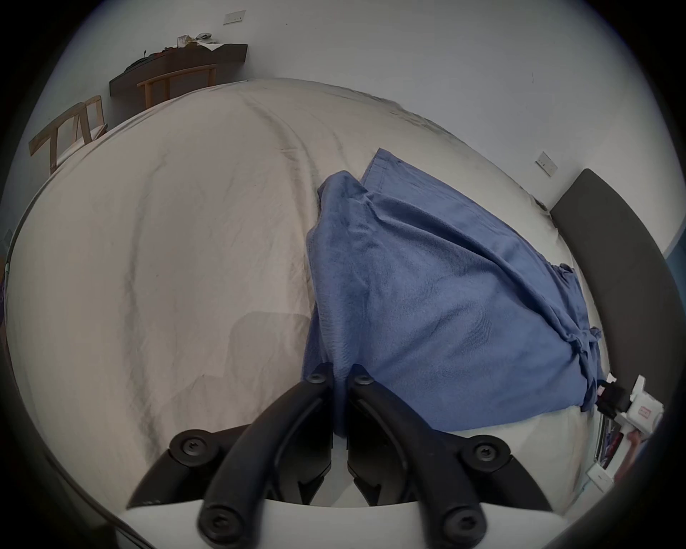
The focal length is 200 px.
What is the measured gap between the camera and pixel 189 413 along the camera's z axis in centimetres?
7.0

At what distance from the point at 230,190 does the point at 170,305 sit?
0.12 metres

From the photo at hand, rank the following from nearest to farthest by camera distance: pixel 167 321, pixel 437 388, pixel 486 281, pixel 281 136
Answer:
pixel 167 321 → pixel 437 388 → pixel 486 281 → pixel 281 136

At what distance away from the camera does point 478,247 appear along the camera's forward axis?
0.22 m

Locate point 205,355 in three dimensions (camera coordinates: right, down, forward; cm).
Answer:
(-7.6, 4.4, 9.0)

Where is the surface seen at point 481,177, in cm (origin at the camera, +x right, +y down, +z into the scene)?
(41.9, -29.6, 47.7)

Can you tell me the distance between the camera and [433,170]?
333 millimetres

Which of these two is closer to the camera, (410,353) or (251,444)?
(251,444)

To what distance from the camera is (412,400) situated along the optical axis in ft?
0.39

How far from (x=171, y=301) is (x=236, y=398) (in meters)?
0.07

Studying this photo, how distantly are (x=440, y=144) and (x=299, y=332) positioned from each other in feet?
2.38

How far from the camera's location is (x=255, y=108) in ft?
1.02

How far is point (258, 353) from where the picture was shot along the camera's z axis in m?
0.10

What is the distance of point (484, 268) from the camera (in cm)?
20.5

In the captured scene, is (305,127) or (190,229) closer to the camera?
(190,229)

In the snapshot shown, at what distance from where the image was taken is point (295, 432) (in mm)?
53

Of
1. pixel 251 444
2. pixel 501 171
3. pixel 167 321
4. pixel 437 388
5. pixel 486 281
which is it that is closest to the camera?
pixel 251 444

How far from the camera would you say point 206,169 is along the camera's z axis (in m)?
0.17

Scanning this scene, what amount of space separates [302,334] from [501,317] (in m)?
0.20

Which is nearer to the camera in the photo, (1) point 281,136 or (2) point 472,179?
(1) point 281,136

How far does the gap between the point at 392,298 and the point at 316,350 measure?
0.239 ft

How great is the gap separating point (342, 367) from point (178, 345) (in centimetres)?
9.4

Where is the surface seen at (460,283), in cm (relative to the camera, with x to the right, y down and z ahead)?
(11.8, 0.9, 18.2)
